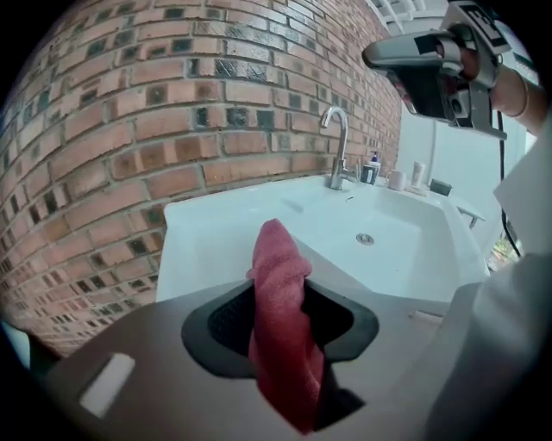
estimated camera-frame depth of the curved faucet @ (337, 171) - 410 mm
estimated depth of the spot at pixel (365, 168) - 529 mm
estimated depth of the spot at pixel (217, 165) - 272 mm
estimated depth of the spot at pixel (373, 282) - 239 mm
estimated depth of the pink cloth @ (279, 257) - 95 mm
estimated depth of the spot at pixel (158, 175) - 207 mm
